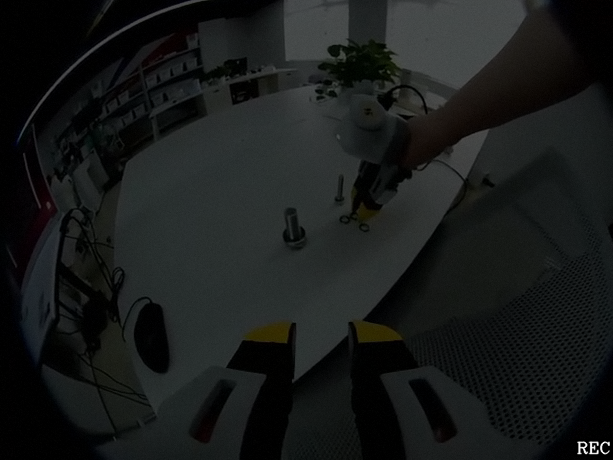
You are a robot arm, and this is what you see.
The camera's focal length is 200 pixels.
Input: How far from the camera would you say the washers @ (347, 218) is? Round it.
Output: Around 14 in
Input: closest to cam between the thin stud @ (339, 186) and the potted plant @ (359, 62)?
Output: The thin stud
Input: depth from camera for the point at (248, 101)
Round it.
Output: Around 39 in
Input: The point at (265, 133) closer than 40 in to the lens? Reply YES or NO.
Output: YES
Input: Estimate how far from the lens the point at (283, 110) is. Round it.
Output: Around 30 in
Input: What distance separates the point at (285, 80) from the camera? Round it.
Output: Around 106 in
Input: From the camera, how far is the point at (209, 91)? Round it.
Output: Around 80 in
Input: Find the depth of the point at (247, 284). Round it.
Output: Around 11 in
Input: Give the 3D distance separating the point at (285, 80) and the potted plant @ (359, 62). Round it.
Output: Around 109 in
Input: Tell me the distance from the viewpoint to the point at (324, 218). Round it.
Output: Around 14 in
